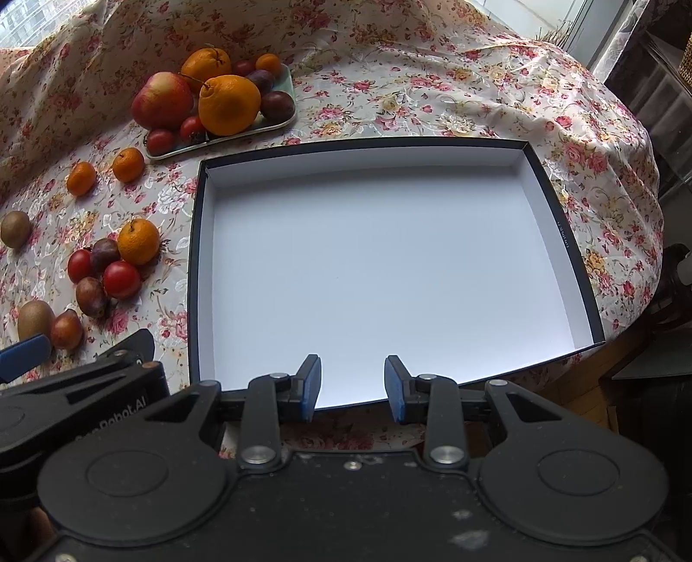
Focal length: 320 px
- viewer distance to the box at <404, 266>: 27 cm
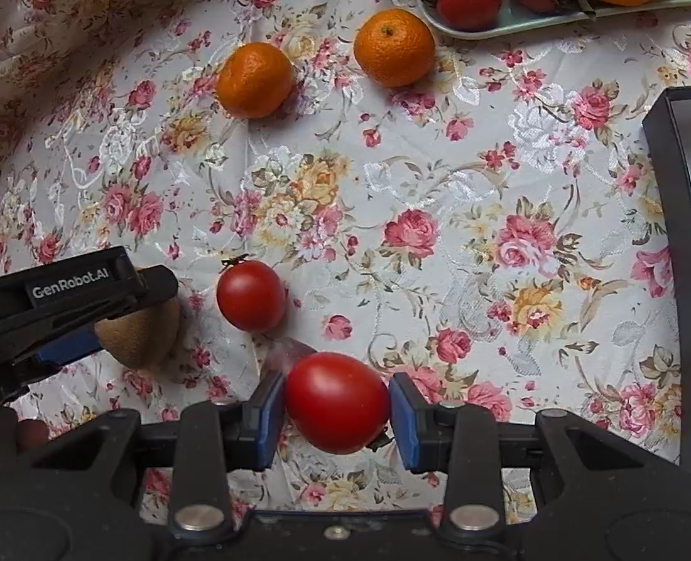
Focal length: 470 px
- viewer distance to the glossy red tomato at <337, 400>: 12 cm
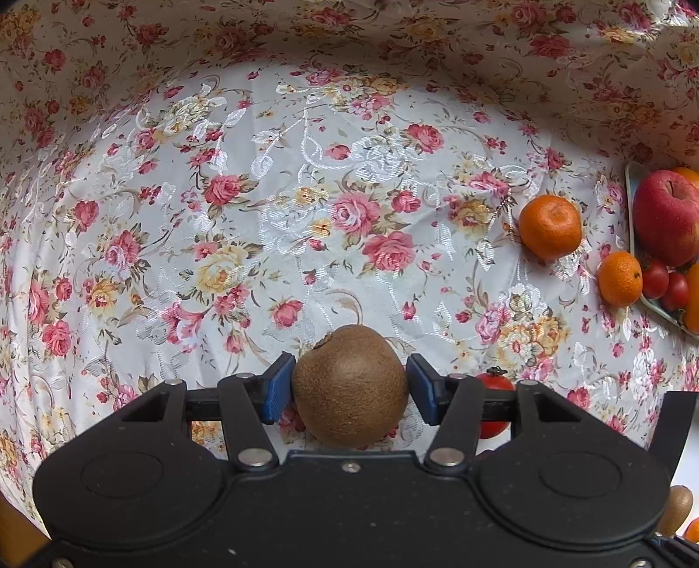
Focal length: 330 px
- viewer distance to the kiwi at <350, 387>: 12 cm
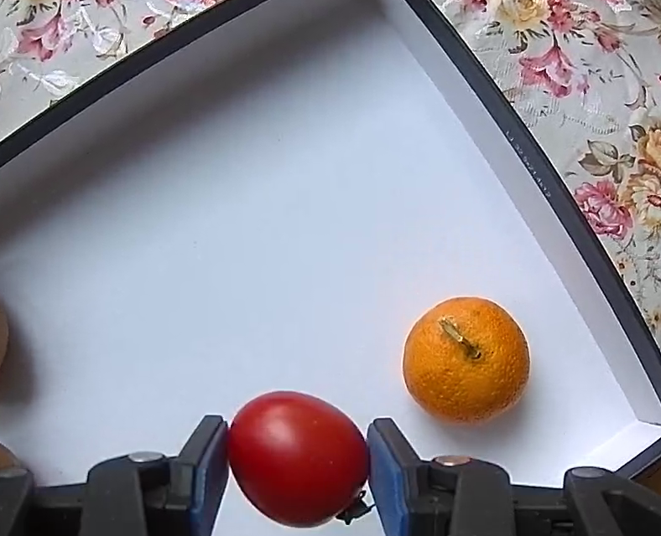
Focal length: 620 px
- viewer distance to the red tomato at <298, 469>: 12 cm
